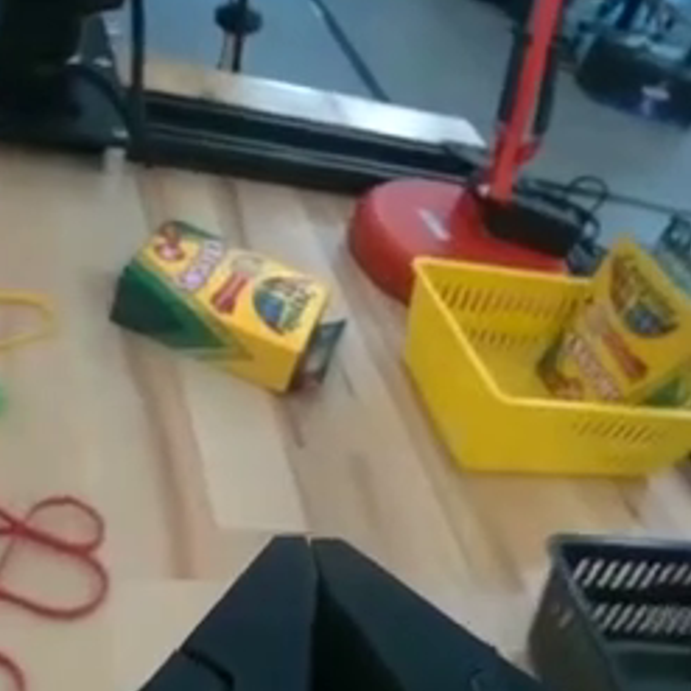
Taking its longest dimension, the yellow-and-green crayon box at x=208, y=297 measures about 11.4 cm.
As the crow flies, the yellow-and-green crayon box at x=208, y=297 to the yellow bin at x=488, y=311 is 16.4 cm.
